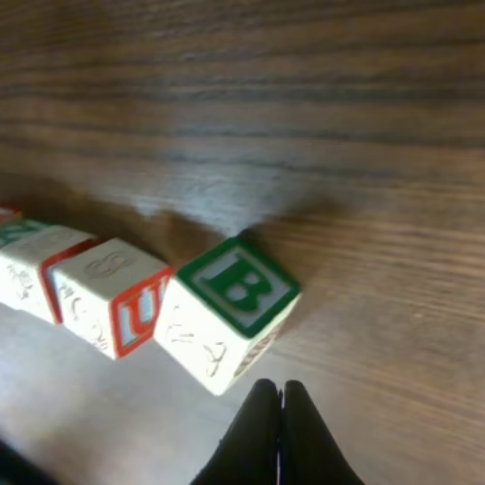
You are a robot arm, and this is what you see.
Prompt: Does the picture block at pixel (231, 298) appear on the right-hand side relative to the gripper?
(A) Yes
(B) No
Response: B

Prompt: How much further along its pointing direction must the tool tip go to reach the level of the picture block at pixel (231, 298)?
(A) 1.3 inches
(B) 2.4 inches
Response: A

